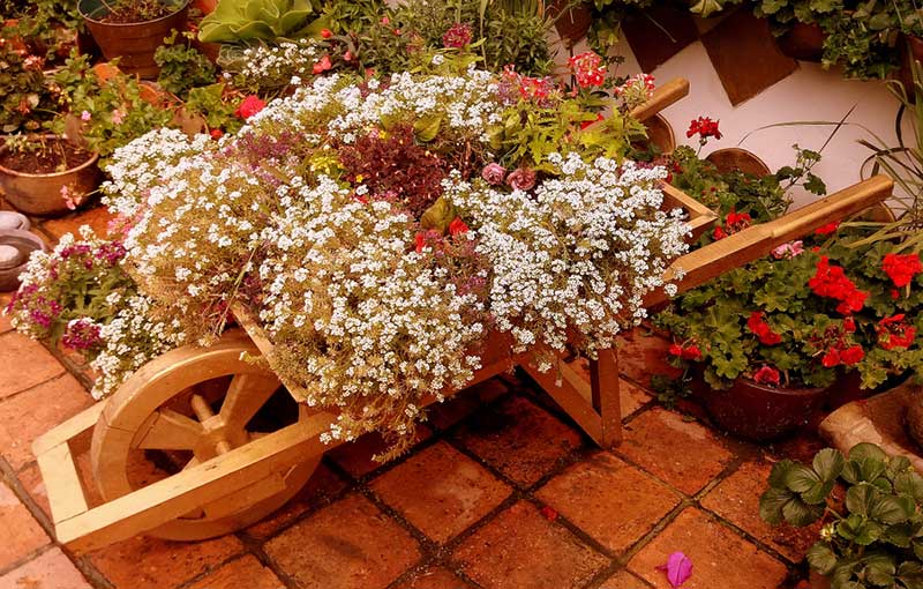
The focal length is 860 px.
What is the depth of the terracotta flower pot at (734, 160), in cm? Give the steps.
Endpoints: (705, 159), (769, 169)
Physical size ≈ 25.2 cm
Apparent size = √((769 − 705)² + (169 − 159)²) = 65 px
Depth = focal length × physical size ÷ apparent size = 860 × 25.2 ÷ 65 = 333.4 cm
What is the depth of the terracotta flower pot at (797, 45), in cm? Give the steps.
Endpoints: (776, 40), (825, 40)
Physical size ≈ 16.1 cm
Apparent size = 825 − 776 = 49 px
Depth = focal length × physical size ÷ apparent size = 860 × 16.1 ÷ 49 = 282.6 cm
